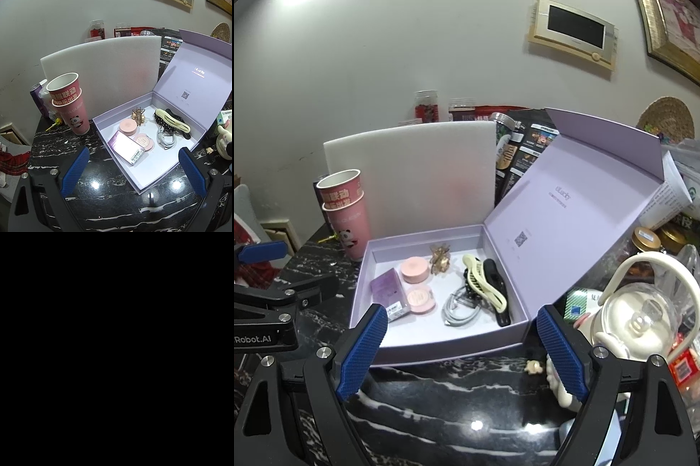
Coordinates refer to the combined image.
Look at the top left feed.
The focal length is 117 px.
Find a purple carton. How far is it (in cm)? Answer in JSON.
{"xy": [126, 149], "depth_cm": 28.1}
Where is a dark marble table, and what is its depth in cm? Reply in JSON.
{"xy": [114, 204], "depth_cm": 19.7}
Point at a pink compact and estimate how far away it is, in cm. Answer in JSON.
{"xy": [145, 141], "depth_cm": 30.3}
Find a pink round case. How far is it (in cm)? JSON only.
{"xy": [128, 126], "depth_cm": 32.8}
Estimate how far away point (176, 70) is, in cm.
33.9
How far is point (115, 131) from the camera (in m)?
0.343
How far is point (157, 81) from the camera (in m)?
0.386
